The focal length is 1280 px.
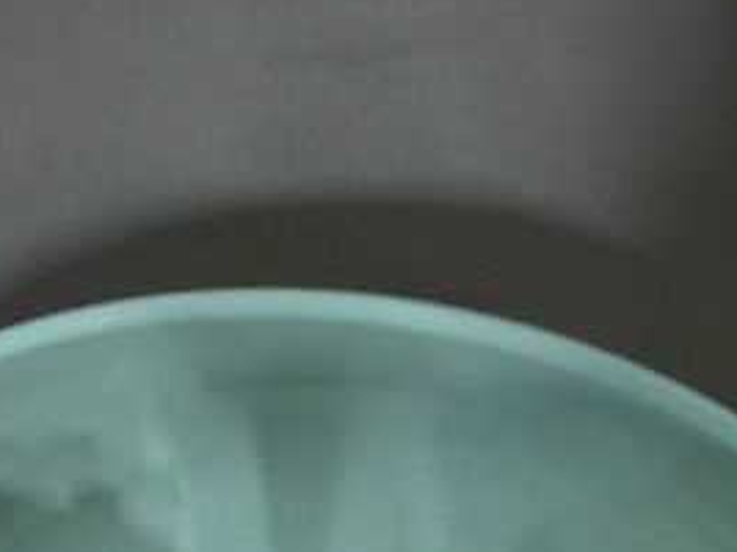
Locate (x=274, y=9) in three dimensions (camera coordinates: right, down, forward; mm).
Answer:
(-11, -32, 161)

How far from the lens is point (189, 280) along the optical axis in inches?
6.72

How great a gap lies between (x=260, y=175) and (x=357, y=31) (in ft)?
0.072

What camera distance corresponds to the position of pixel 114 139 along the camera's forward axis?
0.550 ft

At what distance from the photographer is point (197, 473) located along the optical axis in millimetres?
170

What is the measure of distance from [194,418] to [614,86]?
0.067 metres

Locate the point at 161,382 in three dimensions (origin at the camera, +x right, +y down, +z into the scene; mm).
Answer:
(-26, 13, 160)

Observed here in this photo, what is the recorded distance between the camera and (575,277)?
6.44 inches

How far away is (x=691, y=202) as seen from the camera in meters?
0.159

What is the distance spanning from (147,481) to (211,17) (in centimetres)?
6.1

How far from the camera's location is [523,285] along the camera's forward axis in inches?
6.48

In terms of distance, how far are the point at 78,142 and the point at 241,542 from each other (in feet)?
0.186

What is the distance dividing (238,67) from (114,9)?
17 mm

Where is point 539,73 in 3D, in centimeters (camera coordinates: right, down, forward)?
(2.1, -2.5, 15.8)

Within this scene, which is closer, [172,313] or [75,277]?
[172,313]

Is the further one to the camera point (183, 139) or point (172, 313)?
point (183, 139)

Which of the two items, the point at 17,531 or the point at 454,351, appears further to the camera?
the point at 17,531

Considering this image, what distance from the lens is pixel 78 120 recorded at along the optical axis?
168mm

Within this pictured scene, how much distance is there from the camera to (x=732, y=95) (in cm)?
15.6

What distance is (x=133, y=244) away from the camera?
0.559 ft

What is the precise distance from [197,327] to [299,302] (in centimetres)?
1.3
